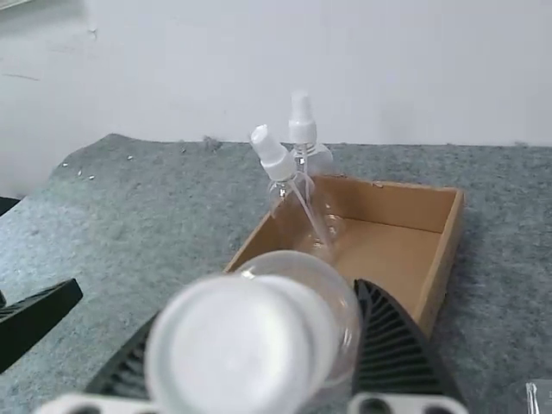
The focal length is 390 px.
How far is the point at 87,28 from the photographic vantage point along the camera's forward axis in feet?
2.028

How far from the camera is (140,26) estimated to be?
1.893 feet

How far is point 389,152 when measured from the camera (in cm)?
52.1

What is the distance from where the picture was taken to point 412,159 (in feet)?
1.618

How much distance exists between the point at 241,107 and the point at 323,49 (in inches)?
6.91

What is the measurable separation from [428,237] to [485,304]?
7.9 centimetres

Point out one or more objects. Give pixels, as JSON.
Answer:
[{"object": "cardboard box", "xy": [442, 250]}]

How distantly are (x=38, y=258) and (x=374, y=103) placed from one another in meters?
0.515

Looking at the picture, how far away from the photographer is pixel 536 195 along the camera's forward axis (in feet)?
1.287

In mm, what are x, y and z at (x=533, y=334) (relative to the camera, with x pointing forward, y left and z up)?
(299, -192, -97)

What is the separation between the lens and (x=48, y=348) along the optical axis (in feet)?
1.378

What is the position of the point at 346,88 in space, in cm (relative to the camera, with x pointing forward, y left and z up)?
(52.6, -8.5, 16.1)

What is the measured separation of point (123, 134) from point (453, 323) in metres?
0.692

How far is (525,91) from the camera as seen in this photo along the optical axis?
442mm

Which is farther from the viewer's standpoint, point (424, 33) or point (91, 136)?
point (91, 136)

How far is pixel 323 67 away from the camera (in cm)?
51.7

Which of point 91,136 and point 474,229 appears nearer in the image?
point 474,229

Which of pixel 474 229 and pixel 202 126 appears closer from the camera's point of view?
pixel 474 229
